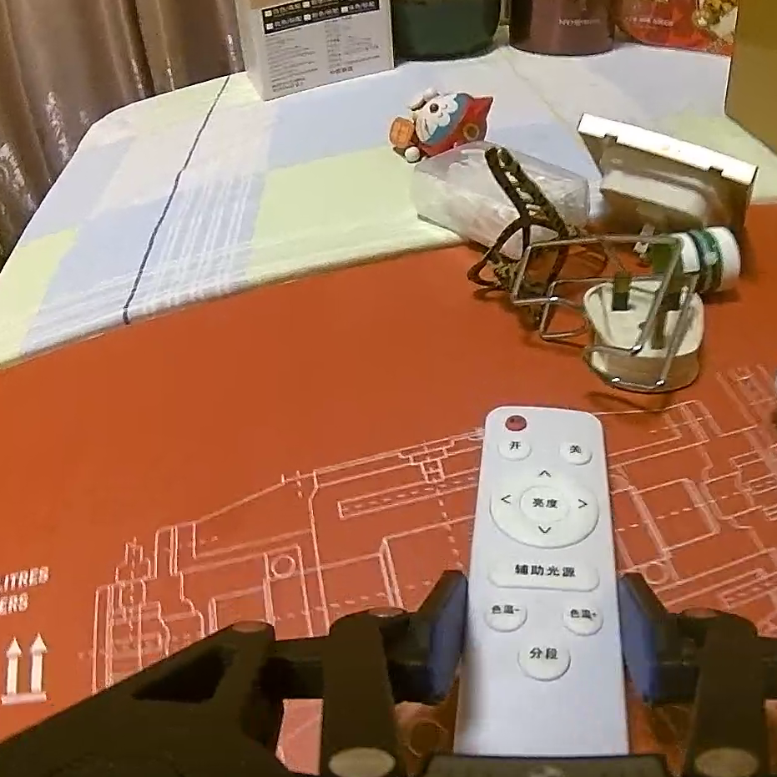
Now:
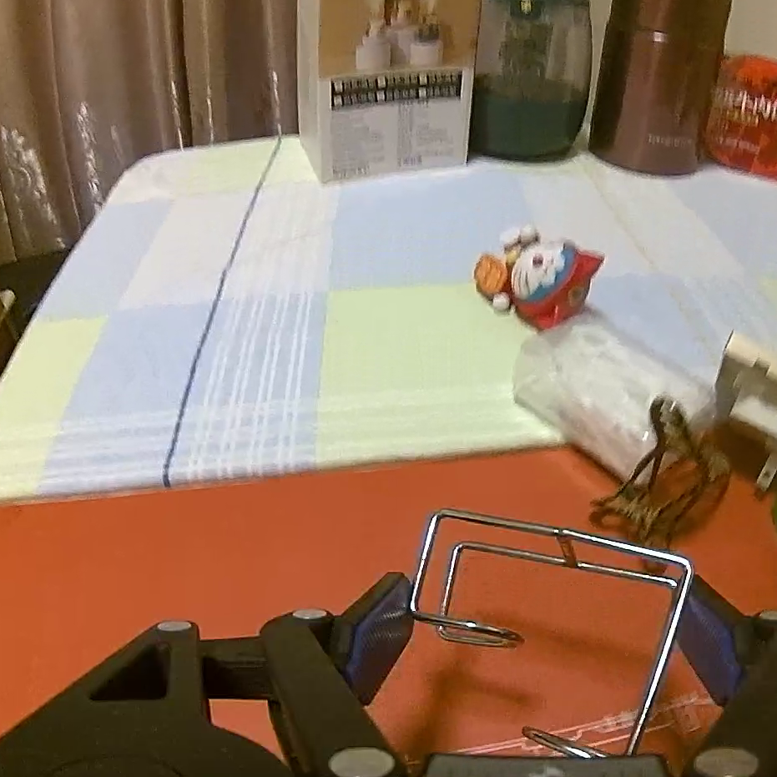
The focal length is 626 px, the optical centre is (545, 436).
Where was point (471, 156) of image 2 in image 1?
[397, 60]
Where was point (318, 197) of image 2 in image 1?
[260, 110]
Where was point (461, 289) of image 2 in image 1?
[379, 151]
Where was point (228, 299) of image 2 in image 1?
[181, 191]
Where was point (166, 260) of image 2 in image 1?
[130, 177]
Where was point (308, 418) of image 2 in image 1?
[243, 254]
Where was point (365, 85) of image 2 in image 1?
[292, 10]
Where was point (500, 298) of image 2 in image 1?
[411, 149]
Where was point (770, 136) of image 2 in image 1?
[682, 10]
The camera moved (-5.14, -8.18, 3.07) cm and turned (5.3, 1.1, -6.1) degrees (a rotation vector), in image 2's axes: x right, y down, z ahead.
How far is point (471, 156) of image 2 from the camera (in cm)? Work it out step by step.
Same point in image 1: (397, 60)
Lens distortion: too large to triangulate
Estimated depth ~ 53.2 cm
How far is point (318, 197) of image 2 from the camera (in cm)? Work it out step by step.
Same point in image 1: (260, 110)
Lens distortion: too large to triangulate
Estimated depth ~ 44.8 cm
